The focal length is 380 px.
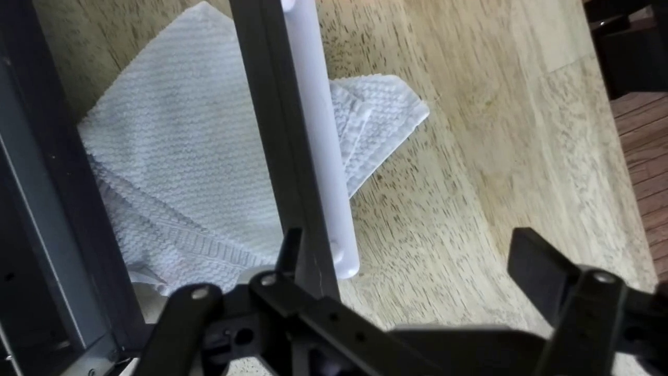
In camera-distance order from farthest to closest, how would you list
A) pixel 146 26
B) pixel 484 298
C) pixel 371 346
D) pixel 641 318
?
pixel 484 298, pixel 146 26, pixel 641 318, pixel 371 346

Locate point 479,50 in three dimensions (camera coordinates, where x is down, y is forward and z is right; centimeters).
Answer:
(-9.5, 25.6, 9.6)

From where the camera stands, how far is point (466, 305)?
0.997 ft

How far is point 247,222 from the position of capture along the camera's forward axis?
26.8 cm

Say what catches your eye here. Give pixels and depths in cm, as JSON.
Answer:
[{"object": "white cloth", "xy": [182, 130], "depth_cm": 24.8}]

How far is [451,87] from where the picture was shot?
0.26 metres

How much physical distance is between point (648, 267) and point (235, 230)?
0.31 m

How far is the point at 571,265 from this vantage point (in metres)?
0.13

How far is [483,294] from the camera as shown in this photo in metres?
0.30

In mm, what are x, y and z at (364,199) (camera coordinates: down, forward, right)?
(6, 283, 20)

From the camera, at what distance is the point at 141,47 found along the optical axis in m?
0.26

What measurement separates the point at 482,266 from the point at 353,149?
0.14 m

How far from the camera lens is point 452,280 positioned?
11.75 inches

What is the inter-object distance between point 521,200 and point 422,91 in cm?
10.9

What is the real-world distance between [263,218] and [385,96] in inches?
4.64

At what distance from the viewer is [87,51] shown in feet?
0.85

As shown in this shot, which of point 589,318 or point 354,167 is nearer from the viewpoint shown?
point 589,318

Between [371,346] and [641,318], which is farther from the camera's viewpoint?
[641,318]
